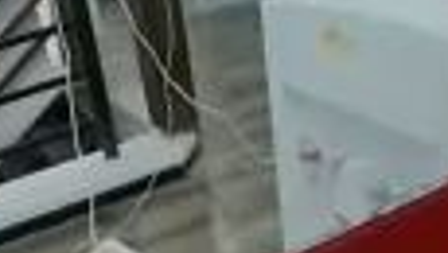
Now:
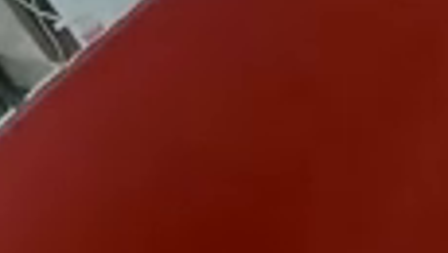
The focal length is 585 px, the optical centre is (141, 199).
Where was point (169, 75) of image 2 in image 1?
out of view
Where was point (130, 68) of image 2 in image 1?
out of view
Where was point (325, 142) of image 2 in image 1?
out of view
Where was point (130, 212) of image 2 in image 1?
out of view
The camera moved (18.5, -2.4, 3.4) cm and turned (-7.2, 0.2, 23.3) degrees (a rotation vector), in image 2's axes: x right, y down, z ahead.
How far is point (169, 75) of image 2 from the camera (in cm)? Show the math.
In image 1: out of view, so can't triangulate
Estimated depth ≈ 26.7 cm
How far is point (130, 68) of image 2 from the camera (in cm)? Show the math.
In image 1: out of view, so can't triangulate
Estimated depth ≈ 29.3 cm
